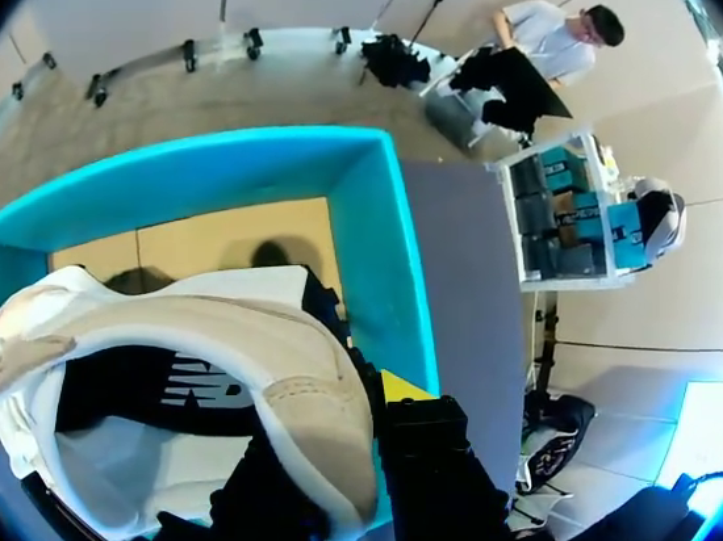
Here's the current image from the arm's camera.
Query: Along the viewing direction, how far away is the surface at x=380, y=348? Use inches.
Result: 9.1 in
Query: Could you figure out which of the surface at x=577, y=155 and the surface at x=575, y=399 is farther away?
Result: The surface at x=577, y=155
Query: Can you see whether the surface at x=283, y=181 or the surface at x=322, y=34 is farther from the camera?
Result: The surface at x=322, y=34
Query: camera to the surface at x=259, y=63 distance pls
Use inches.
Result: 39.7 in
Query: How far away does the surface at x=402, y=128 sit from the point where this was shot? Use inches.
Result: 50.9 in
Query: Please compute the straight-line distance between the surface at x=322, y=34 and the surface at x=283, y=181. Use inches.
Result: 62.6 in
